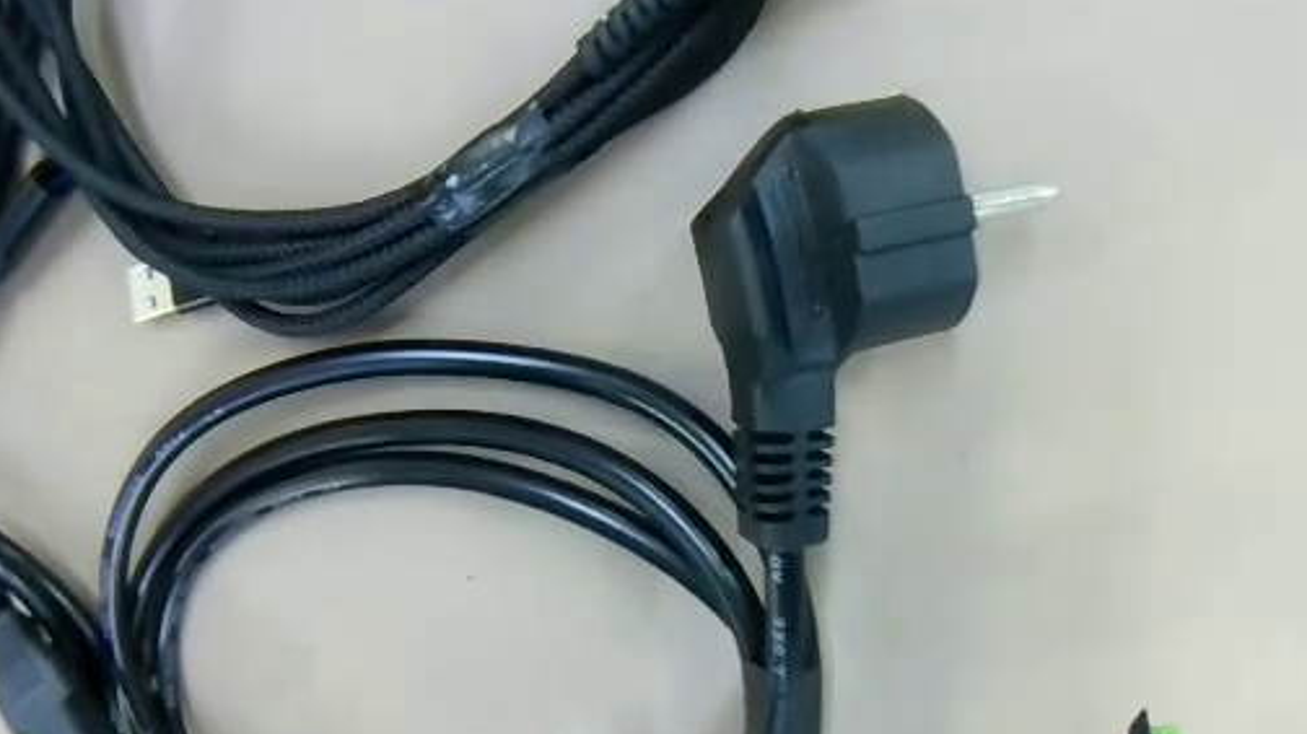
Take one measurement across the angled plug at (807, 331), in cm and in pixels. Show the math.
Real size ~ 3.9 cm
Opposite edges: (718, 346), (972, 305)
Apparent size = sqrt((972 - 718)**2 + (346 - 305)**2) = 257 px
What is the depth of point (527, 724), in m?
0.20
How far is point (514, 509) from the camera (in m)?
0.18
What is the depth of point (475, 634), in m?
0.19
